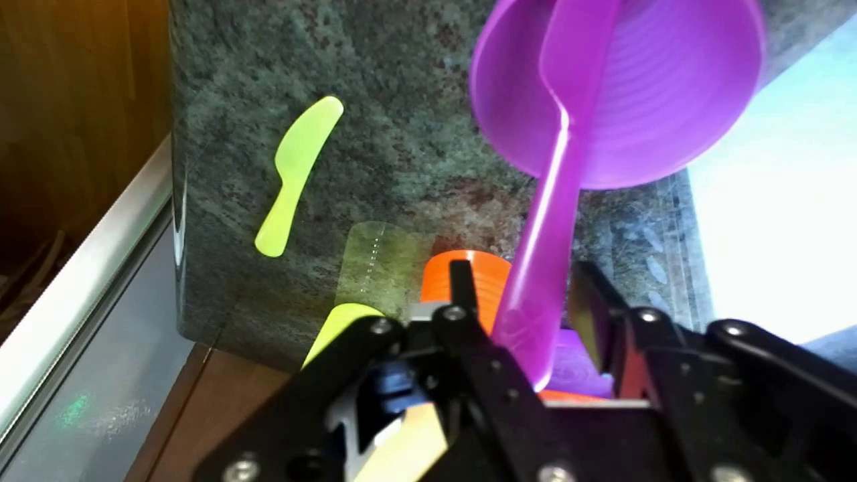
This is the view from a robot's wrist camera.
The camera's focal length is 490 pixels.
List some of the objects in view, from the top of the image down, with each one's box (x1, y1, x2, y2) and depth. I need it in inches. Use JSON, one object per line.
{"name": "purple plastic object", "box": [470, 0, 765, 388], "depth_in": 6.0}
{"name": "yellow-green plastic object", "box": [254, 96, 343, 257], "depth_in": 11.7}
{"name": "orange cup", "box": [421, 250, 511, 334], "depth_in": 13.4}
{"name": "purple plastic object", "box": [546, 329, 613, 398], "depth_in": 18.0}

